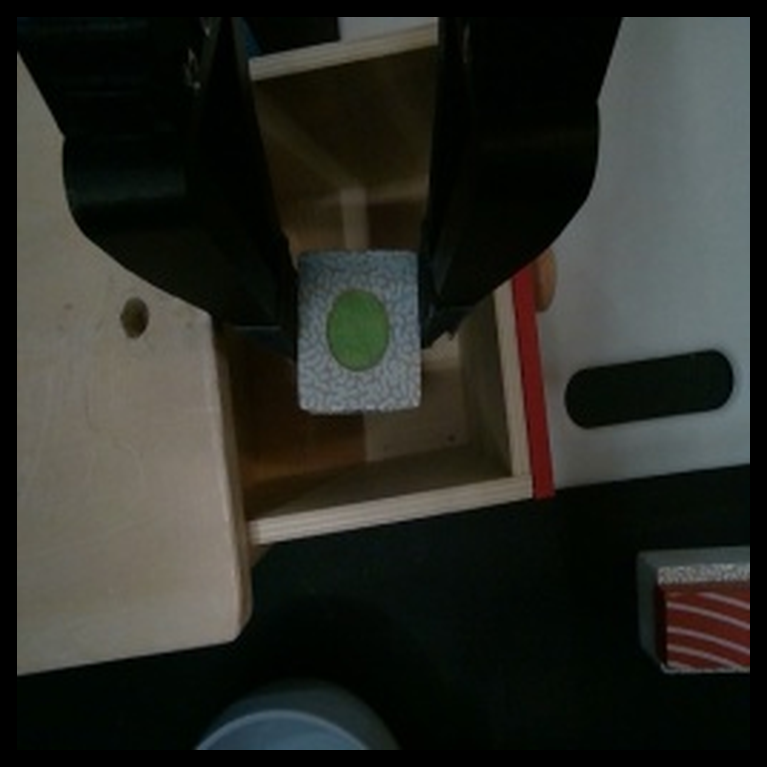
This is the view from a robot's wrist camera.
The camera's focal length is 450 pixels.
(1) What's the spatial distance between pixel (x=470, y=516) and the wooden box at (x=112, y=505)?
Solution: Approximately 169 mm.
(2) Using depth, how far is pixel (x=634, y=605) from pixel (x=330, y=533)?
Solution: About 165 mm apart.
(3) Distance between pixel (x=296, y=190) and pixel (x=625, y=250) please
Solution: roughly 173 mm
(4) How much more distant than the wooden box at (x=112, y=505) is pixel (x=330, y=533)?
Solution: My estimate is 105 mm.
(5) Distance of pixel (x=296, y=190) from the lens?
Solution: It's 229 mm away.
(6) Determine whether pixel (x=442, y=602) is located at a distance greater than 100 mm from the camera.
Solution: yep
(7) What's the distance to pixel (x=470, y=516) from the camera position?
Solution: That's 242 mm.
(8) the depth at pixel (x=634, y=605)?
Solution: Looks like 235 mm.
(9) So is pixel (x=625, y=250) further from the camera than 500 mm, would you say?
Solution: nope
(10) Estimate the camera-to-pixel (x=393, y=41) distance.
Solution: I'd say 143 mm.
